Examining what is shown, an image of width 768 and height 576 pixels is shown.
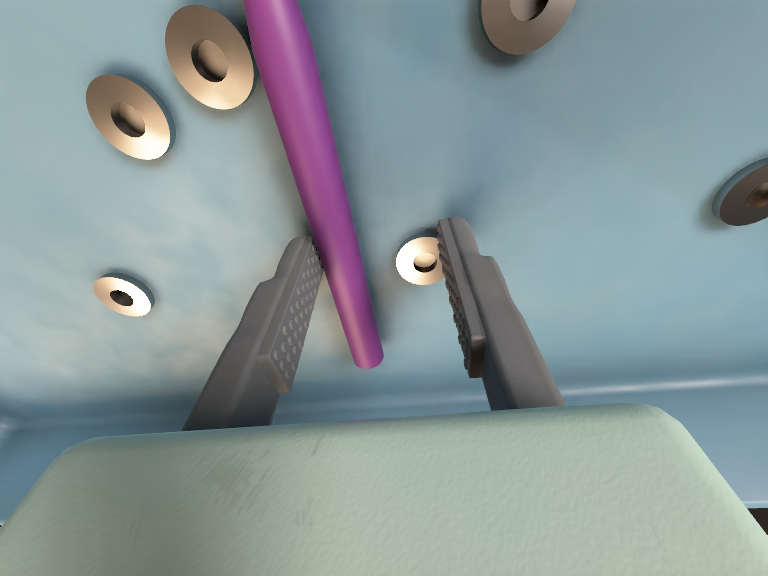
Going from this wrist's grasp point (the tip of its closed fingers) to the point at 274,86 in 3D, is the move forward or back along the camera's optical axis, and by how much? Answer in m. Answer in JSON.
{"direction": "back", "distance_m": 0.050}

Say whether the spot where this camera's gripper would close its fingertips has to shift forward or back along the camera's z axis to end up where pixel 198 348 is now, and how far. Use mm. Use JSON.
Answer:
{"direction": "forward", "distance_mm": 41}

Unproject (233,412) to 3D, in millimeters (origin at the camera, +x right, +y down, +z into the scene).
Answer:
(-31, 26, 65)

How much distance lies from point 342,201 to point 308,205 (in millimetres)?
11

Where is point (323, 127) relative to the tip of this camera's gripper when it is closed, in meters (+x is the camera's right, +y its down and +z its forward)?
(-0.016, -0.023, -0.041)

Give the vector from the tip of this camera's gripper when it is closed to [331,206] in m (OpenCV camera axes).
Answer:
(-0.015, -0.003, -0.029)

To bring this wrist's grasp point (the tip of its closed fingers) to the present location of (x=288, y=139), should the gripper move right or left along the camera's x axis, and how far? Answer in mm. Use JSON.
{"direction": "left", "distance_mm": 26}

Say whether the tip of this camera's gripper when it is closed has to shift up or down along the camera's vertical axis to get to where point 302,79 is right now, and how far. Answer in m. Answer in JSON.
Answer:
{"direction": "up", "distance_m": 0.031}

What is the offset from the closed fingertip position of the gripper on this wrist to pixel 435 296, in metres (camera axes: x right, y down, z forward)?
(0.027, 0.028, 0.014)

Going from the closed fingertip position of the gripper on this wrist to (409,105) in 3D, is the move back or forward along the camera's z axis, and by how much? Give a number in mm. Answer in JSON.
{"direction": "back", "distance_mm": 34}

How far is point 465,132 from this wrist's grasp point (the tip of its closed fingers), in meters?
0.05

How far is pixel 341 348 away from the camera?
0.17 m

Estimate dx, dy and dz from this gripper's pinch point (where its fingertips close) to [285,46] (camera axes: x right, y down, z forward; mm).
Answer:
(-22, -36, -55)

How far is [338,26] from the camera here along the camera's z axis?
0.285 feet

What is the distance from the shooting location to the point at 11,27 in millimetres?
88

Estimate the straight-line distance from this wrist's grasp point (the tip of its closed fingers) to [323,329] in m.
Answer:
0.06

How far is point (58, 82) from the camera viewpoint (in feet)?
0.32

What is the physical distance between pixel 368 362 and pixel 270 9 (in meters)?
0.13

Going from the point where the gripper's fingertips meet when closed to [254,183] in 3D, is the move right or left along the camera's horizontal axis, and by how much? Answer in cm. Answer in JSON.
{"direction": "left", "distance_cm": 4.6}
